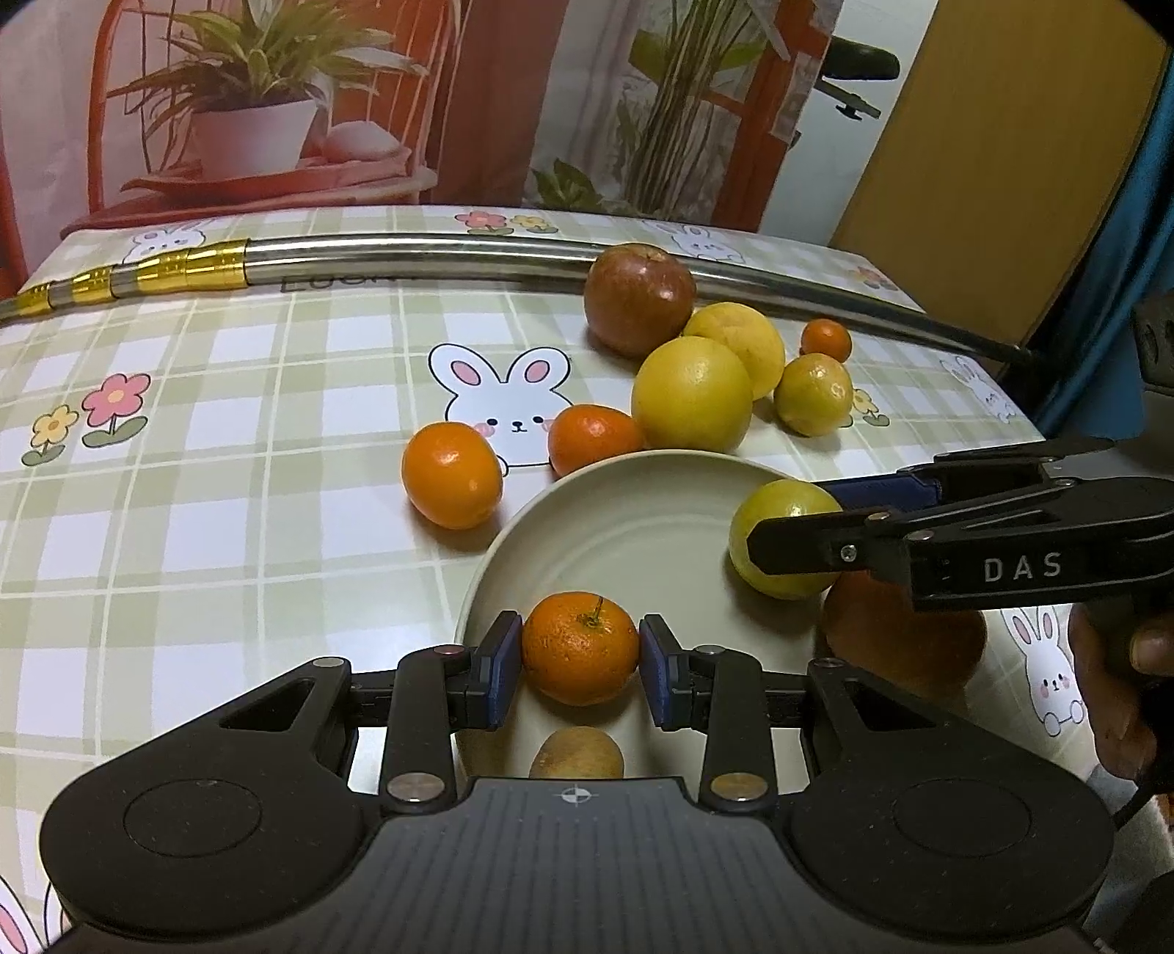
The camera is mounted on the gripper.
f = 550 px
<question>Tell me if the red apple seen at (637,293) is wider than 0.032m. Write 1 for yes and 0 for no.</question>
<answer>1</answer>
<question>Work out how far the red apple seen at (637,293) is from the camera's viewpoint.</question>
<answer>Its depth is about 0.264m.</answer>
